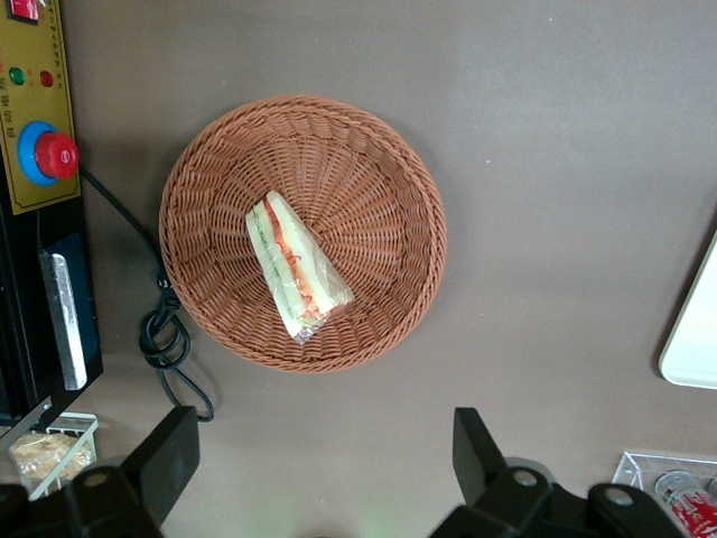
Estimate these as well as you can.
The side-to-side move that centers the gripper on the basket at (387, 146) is 3.8 cm to the right.
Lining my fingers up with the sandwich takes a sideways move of 4.8 cm to the left.
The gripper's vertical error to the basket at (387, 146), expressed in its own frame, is 13.1 cm up.
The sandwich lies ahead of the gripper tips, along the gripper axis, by 25.7 cm.
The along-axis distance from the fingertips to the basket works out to 27.9 cm.
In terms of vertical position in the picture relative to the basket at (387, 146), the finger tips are further down.
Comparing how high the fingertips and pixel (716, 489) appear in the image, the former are higher.
